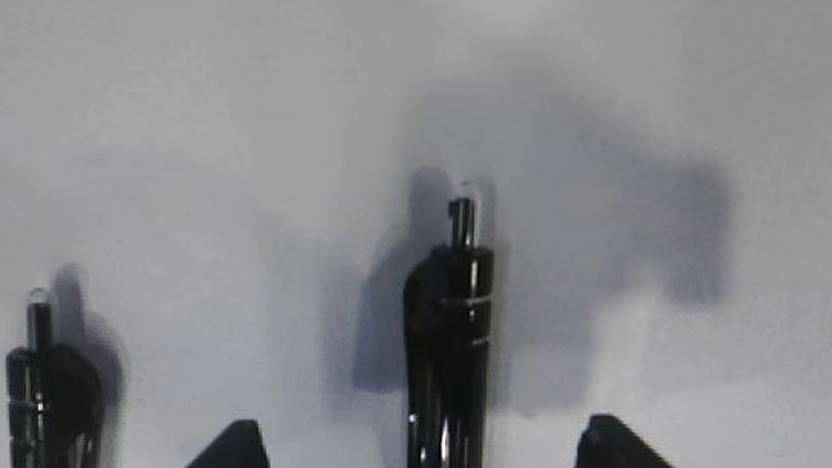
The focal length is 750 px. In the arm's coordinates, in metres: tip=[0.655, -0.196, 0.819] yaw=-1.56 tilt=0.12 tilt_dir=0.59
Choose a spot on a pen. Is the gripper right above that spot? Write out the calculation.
Pen: at (448, 288)
Where the gripper would land: (420, 395)
Gap right in the image ≈ 0.005 m
Gap up in the image ≈ 0.020 m
Image right, in the arm's axes = (cos(yaw), sin(yaw)) = (cos(-1.56), sin(-1.56)) = (0.011, -1.000)
Image up, in the arm's axes = (-sin(yaw), cos(yaw)) = (1.000, 0.011)
Move = gap right × image right + gap up × image up = 0.005 × (0.011, -1.000) + 0.020 × (1.000, 0.011) = (0.020, -0.005) m
Goal = tip + move = (0.655, -0.196) + (0.020, -0.005) = (0.675, -0.201) m
Length of the move = √(0.020² + (-0.005)²) = 0.021 m
Lined up (within 0.02 m)? 0.021 ≥ 0.02, so no
